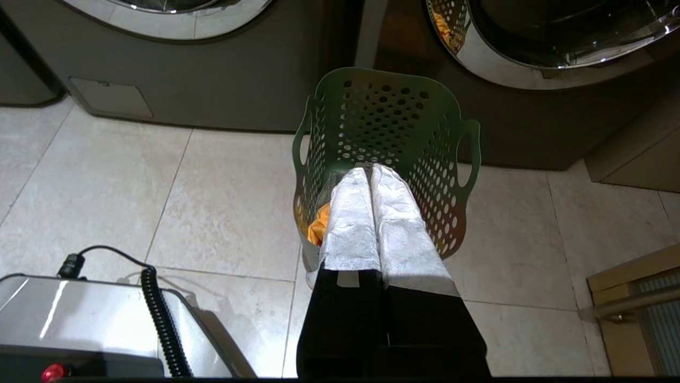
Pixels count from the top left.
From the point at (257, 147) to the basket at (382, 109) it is 38 cm.
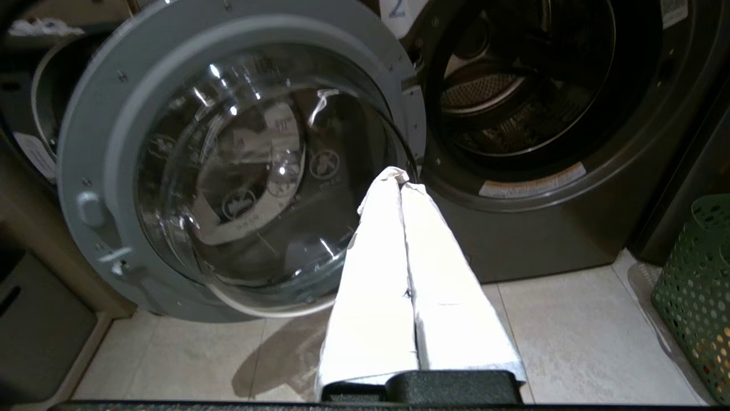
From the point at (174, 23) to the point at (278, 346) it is 86 cm.
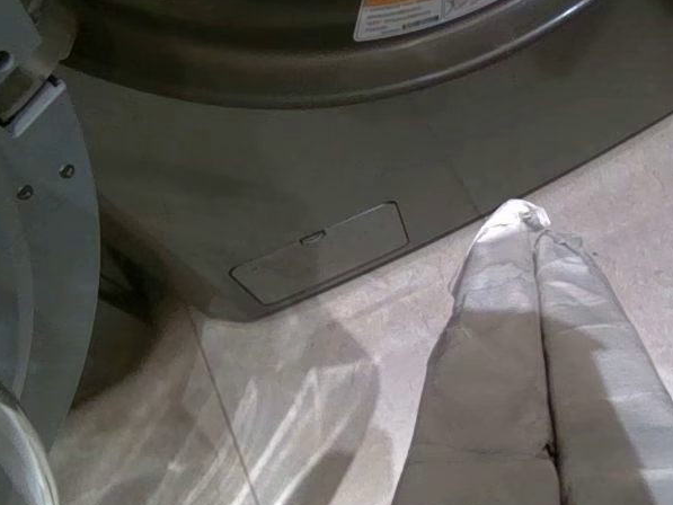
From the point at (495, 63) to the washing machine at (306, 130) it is 16 cm.
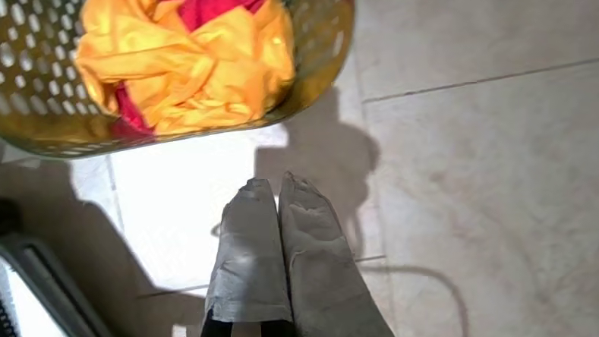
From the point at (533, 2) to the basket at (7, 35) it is 61 cm.
